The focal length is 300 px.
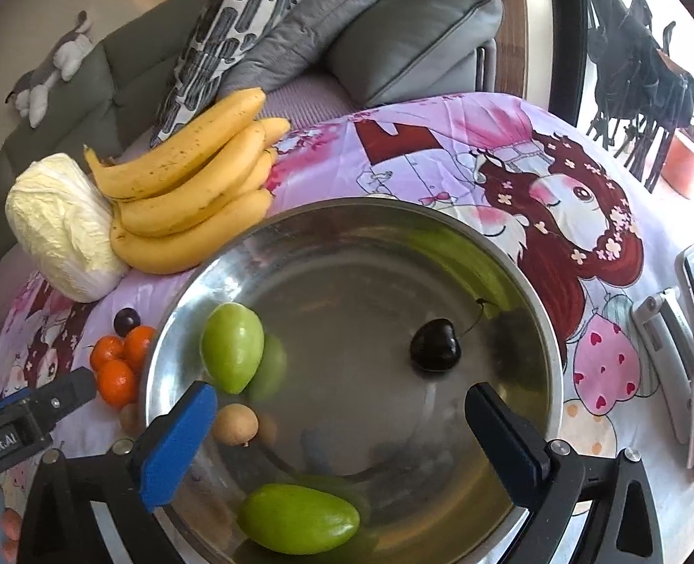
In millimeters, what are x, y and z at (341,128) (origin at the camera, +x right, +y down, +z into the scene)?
(-6, -196, 346)

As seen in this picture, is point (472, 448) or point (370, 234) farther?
point (370, 234)

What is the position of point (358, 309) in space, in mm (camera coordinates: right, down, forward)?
(7, 18, 190)

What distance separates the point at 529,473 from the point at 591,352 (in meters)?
0.127

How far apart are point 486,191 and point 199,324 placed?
0.247 meters

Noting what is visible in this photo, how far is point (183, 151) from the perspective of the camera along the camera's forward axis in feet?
0.691

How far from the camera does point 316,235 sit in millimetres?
210

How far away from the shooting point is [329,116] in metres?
0.398

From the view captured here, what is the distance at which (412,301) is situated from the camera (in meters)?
0.185

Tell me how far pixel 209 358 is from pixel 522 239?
8.73 inches

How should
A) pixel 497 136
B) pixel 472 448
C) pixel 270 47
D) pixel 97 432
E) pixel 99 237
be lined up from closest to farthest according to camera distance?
pixel 472 448, pixel 97 432, pixel 99 237, pixel 497 136, pixel 270 47

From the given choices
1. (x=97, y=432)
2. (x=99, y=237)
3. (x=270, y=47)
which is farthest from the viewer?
(x=270, y=47)

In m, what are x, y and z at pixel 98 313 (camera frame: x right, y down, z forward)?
(-0.272, 0.031, 0.243)

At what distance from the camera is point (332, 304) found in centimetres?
19.5

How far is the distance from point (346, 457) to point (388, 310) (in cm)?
9.2

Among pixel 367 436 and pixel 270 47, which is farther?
pixel 270 47

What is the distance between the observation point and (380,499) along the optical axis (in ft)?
0.399

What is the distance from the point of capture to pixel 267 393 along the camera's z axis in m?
0.167

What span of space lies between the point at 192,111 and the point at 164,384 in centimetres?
53.1

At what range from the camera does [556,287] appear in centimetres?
16.2

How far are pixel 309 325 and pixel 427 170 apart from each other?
0.181m

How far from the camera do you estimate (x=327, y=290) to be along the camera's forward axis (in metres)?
0.202

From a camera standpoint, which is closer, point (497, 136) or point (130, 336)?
point (130, 336)
